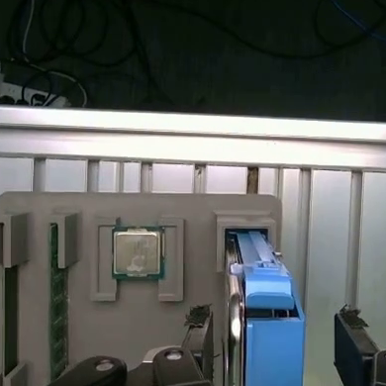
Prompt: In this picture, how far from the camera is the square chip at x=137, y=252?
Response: Depth: 27.2 cm.

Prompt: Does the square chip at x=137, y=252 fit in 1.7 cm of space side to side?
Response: no

